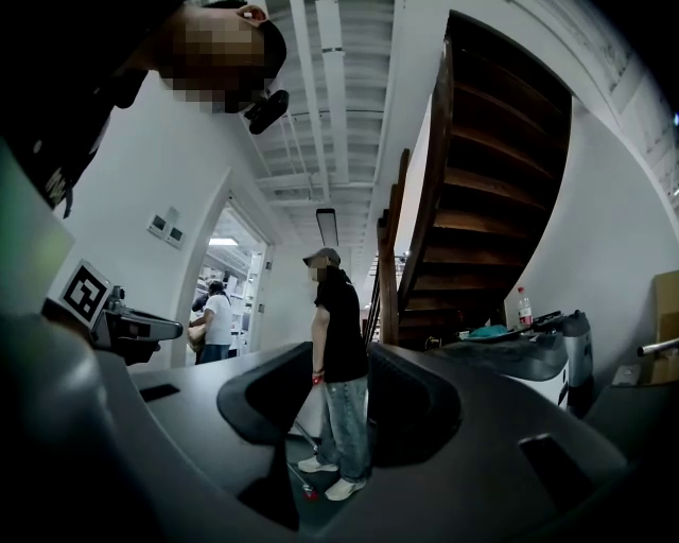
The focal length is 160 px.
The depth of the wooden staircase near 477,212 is 3.1 ft.
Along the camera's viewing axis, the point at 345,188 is 5.6 ft out.
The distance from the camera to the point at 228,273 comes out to 11.2 ft.
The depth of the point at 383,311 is 4.7 ft.
